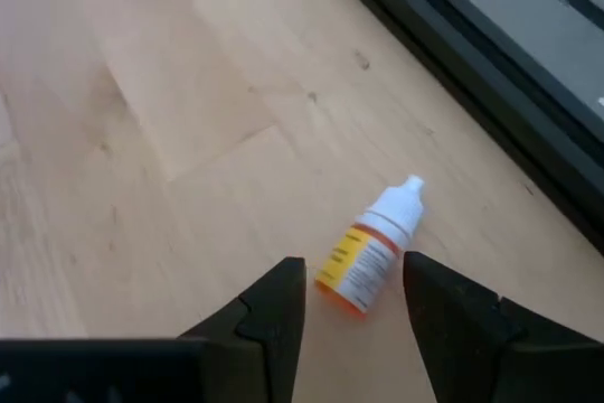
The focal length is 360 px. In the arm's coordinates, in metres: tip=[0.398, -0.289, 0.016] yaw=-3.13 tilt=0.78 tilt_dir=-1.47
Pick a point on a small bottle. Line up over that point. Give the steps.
Small bottle: at (369, 252)
Going straight down, the gripper lands at: (355, 265)
Offset right in the image ≈ 0.005 m
Offset up in the image ≈ 0.003 m
Image right, in the arm's axes = (cos(yaw), sin(yaw)) = (cos(-3.13), sin(-3.13)) = (-1.000, -0.012)
Image up, in the arm's axes = (-sin(yaw), cos(yaw)) = (0.012, -1.000)
Move = offset right * image right + offset up * image up = 0.005 * (-1.000, -0.012) + 0.003 * (0.012, -1.000) = (-0.005, -0.003) m
New position = tip + move = (0.398, -0.289) + (-0.005, -0.003) = (0.393, -0.292) m
Length of the move = sqrt((-0.005)^2 + (-0.003)^2) = 0.006 m
Already lined up (within 0.02 m)? 0.006 < 0.02, so yes
